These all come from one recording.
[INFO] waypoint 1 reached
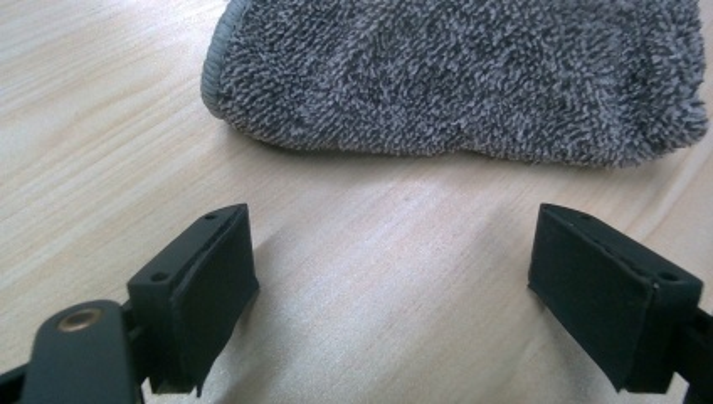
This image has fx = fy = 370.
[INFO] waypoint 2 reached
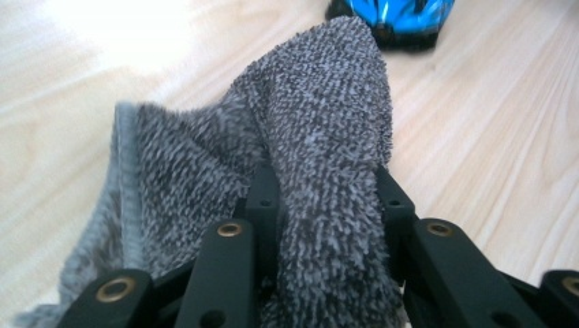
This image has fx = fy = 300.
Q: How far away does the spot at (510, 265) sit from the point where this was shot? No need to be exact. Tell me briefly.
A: Looks like 12 cm.
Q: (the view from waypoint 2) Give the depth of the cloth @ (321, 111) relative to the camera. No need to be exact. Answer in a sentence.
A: Its depth is about 9 cm.
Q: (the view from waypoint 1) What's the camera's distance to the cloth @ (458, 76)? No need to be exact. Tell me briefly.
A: Depth: 12 cm.
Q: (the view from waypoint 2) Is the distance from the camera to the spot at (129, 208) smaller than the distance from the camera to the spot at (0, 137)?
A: Yes
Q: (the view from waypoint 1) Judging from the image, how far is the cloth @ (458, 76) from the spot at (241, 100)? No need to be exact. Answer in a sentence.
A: They're about 7 cm apart.
